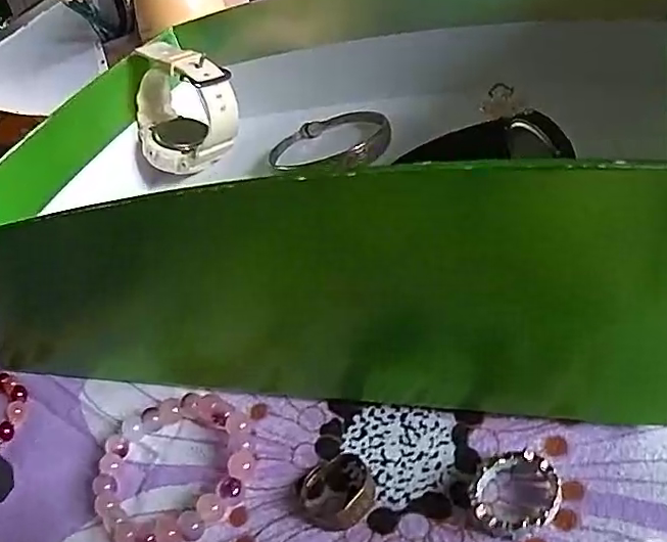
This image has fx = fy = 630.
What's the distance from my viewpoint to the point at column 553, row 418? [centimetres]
14.9

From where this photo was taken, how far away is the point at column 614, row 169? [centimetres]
9.7

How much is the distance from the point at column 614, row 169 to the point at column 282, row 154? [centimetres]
23.5

